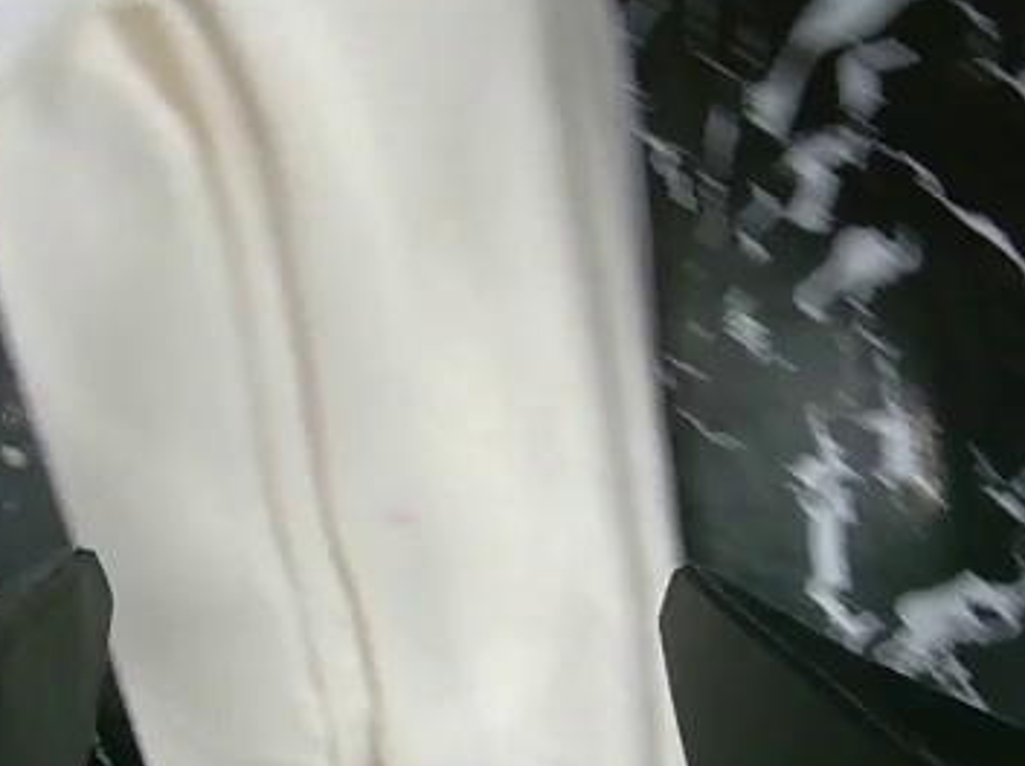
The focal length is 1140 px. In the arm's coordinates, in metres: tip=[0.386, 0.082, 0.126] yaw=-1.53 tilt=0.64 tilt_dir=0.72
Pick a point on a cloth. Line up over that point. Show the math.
Cloth: at (280, 123)
Where the gripper would land: (605, 346)
Error right in the picture ~ -0.074 m
Error up in the picture ~ 0.045 m
Picture right, in the arm's axes = (cos(yaw), sin(yaw)) = (cos(-1.53), sin(-1.53)) = (0.041, -0.999)
Picture up, in the arm's axes = (-sin(yaw), cos(yaw)) = (0.999, 0.041)
Move = error right * picture right + error up * picture up = -0.074 * (0.041, -0.999) + 0.045 * (0.999, 0.041) = (0.042, 0.076) m
Target = tip + move = (0.386, 0.082) + (0.042, 0.076) = (0.428, 0.158) m
Distance to move = sqrt(0.042**2 + 0.076**2) = 0.087 m
Lined up to begin with (within 0.02 m)? 0.087 >= 0.02, so no
